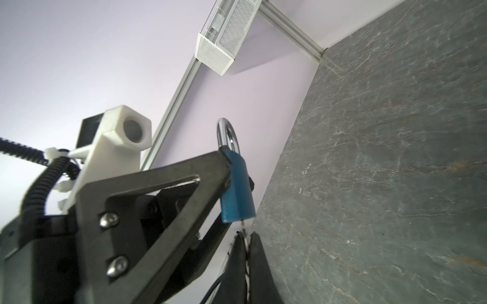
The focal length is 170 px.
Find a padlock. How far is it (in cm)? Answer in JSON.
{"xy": [236, 200], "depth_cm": 8.7}
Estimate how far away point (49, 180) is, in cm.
11.6
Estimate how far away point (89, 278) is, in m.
0.072
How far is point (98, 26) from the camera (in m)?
0.492
